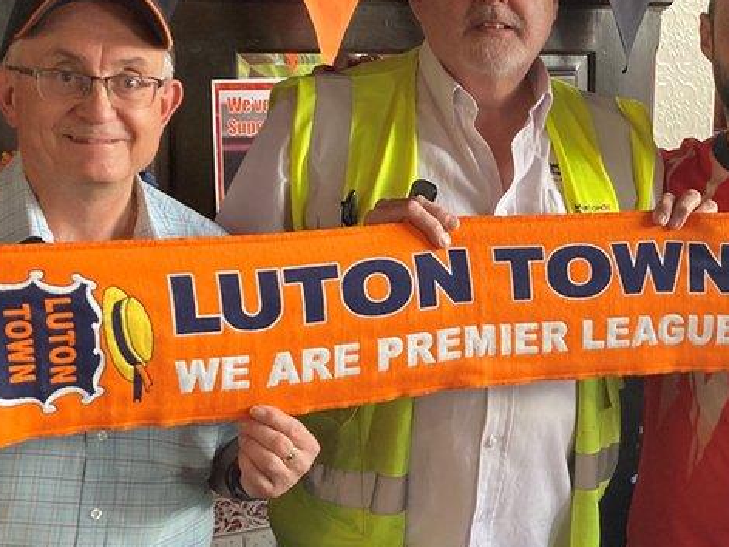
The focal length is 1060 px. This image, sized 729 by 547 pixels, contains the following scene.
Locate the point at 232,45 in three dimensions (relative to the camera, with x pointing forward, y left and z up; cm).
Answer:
(216, 27, 46)

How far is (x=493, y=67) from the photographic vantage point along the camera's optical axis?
4.67 ft

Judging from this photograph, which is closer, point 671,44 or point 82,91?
point 82,91

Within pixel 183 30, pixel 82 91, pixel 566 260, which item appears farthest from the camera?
pixel 183 30

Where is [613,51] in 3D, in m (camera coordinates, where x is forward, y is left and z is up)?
(2.38, -0.57, 0.51)

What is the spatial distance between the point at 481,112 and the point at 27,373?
0.69 meters

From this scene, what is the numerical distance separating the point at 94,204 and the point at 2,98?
162 millimetres

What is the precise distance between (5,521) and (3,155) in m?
1.01

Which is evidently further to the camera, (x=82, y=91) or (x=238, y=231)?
(x=238, y=231)

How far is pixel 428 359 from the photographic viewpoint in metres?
1.39

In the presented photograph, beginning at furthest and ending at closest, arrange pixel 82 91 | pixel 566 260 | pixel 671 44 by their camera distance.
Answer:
pixel 671 44
pixel 566 260
pixel 82 91

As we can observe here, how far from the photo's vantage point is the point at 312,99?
145cm

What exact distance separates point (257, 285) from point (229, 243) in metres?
0.06

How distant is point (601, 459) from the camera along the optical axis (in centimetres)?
148

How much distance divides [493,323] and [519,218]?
15 centimetres

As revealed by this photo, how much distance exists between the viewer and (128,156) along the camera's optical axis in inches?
48.2

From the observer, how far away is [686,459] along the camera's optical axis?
4.87 ft

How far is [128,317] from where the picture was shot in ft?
4.20

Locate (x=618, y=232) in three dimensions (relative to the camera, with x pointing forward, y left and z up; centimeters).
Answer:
(144, -35, 6)

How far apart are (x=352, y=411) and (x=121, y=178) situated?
450 mm

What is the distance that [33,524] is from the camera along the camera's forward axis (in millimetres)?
1210

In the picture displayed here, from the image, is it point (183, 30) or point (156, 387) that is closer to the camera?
point (156, 387)

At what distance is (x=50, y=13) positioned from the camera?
1214 millimetres
